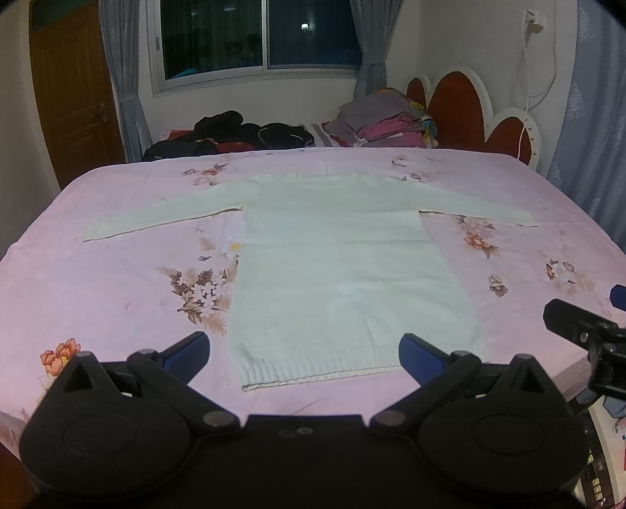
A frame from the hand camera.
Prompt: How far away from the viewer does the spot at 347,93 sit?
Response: 208.9 cm.

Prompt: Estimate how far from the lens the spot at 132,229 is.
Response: 57.0 cm.

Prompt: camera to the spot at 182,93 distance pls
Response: 186.7 cm.

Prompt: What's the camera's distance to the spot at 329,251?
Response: 51.9 cm.

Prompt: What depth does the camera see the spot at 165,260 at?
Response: 49.7 cm.

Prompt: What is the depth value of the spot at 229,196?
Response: 67.0 cm.

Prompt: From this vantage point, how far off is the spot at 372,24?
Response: 163.5 cm.

